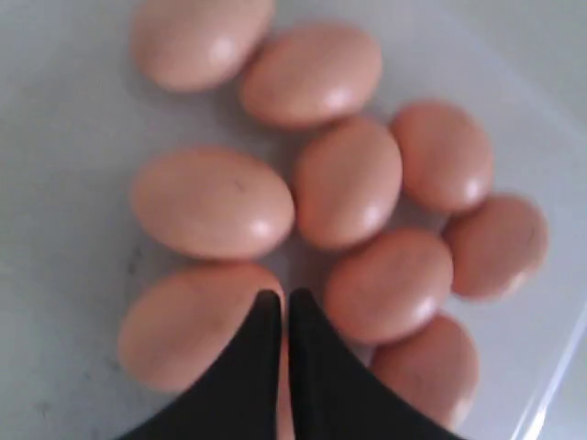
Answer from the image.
> How far does the brown egg @ <211, 202> extend at its longest? Use a full sentence.
In real life, the brown egg @ <211, 202> is about 5.5 centimetres long.
> Would a 2 centimetres slot accommodate the front-row egg @ <347, 174> widthwise? Return a boolean.
False
> how wide would u say the brown egg @ <211, 202> is
Use a full sentence.
The true width of the brown egg @ <211, 202> is 3.7 centimetres.
> The front-row egg @ <347, 174> — depth? Use a full sentence.
Looking through the camera, the front-row egg @ <347, 174> is about 16.7 centimetres away.
> how far away is the brown egg @ <211, 202> from the camera in this shot
Use a full sentence.
The z-distance from the camera to the brown egg @ <211, 202> is 14.6 centimetres.
